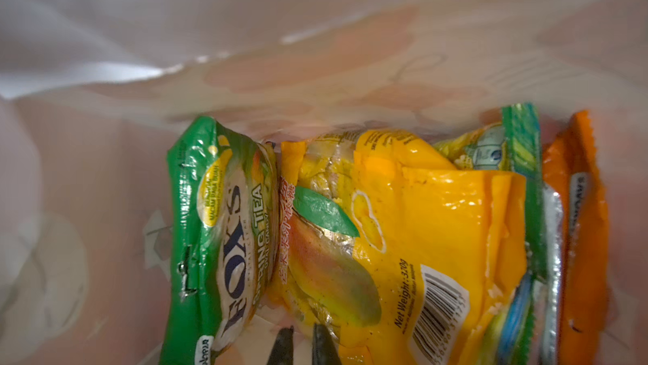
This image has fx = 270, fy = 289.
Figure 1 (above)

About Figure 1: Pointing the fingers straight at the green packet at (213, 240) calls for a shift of 41 millimetres to the left and 6 millimetres up.
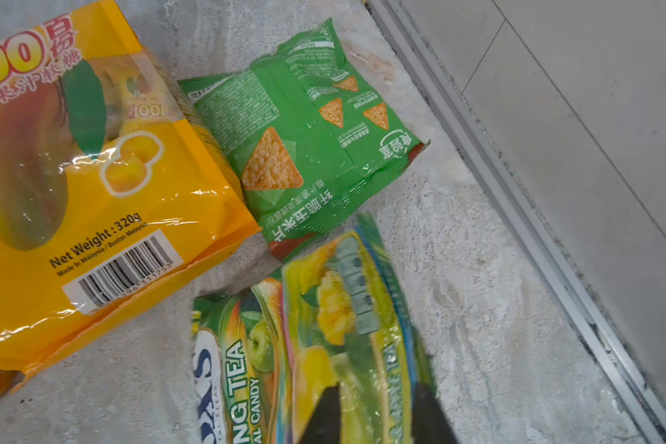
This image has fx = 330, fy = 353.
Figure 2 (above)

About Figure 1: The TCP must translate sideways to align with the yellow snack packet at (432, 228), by 61 millimetres to the right.
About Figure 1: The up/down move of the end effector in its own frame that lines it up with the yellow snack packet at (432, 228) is 15 millimetres up.
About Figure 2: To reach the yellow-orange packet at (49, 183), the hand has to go left.
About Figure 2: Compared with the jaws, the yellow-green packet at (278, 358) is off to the left.
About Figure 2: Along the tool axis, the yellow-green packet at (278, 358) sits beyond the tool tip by 54 millimetres.
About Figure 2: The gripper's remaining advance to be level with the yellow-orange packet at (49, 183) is 90 millimetres.
